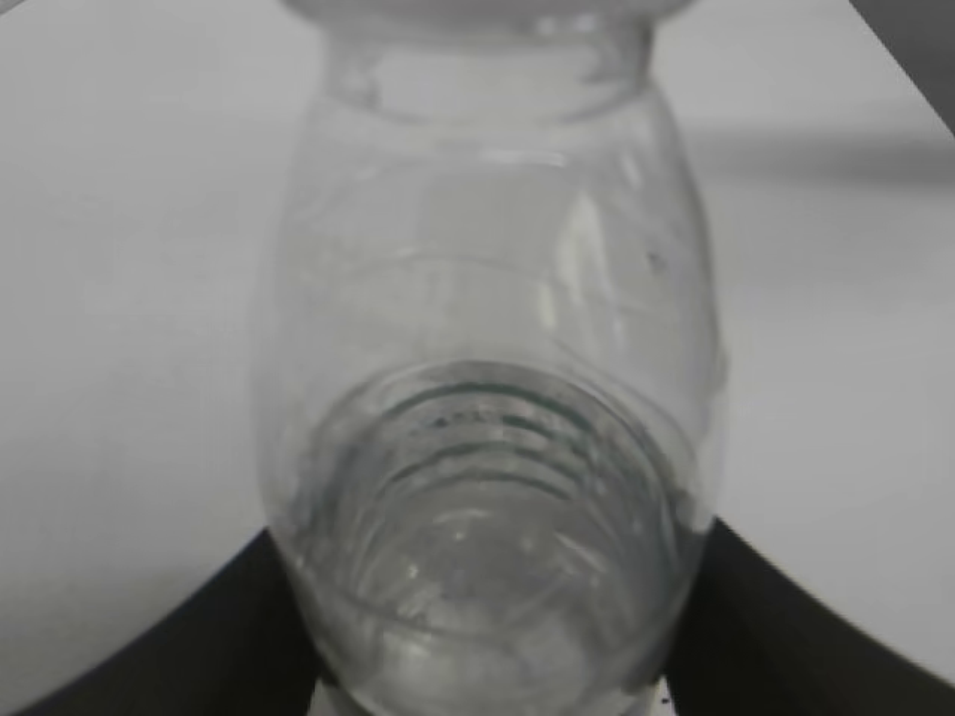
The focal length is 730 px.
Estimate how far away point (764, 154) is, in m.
0.338
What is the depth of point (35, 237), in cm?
30.2
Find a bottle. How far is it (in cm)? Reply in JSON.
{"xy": [493, 364], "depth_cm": 24.0}
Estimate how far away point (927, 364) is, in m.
0.237
